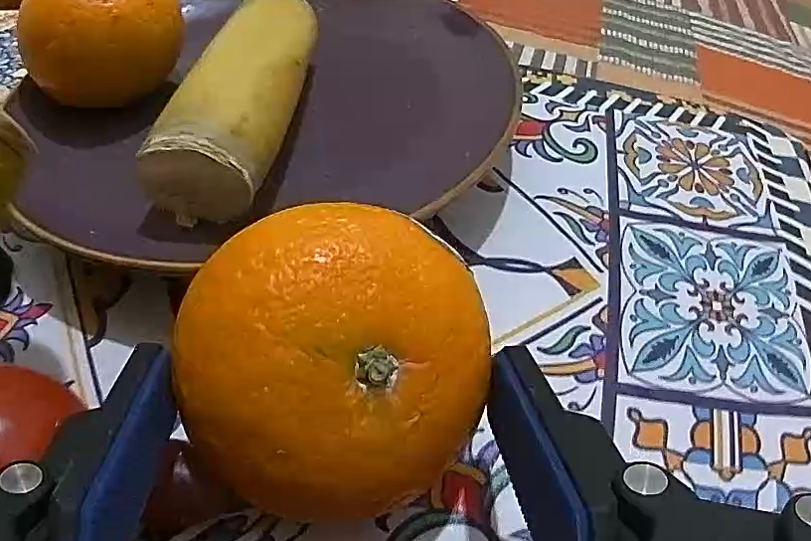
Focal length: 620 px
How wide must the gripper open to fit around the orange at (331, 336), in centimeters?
6cm
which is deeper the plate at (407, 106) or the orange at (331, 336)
the plate
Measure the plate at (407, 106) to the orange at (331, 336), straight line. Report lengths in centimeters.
14cm
